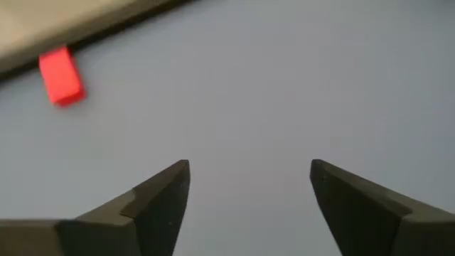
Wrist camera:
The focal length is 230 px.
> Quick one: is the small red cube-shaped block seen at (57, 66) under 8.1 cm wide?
Yes.
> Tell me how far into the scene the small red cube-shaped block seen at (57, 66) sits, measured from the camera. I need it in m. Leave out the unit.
0.237
